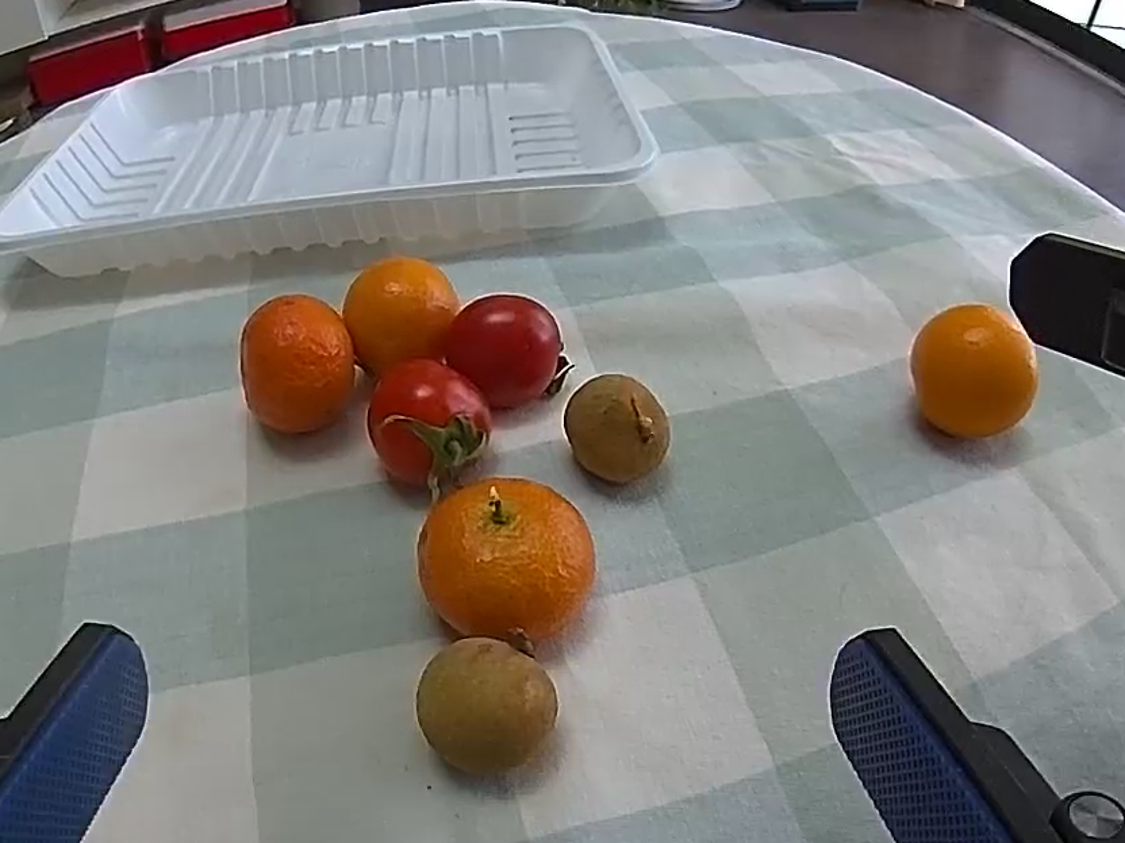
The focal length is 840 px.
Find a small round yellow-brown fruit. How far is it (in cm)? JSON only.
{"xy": [486, 700], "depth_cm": 14.8}
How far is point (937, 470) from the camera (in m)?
0.210
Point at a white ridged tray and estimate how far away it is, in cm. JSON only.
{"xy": [456, 133], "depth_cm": 39.3}
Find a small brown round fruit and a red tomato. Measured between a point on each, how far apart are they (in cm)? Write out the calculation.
Small brown round fruit: at (614, 419), depth ≈ 20.5 cm
Red tomato: at (426, 414), depth ≈ 20.8 cm
Difference across the image ≈ 4.7 cm
Depth difference = 20.8 - 20.5 = 0.3 cm
Distance = √(difference across the image² + depth difference²) = √(4.7² + 0.3²) = 4.7 cm
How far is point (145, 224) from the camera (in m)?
0.287
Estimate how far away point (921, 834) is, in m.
0.076
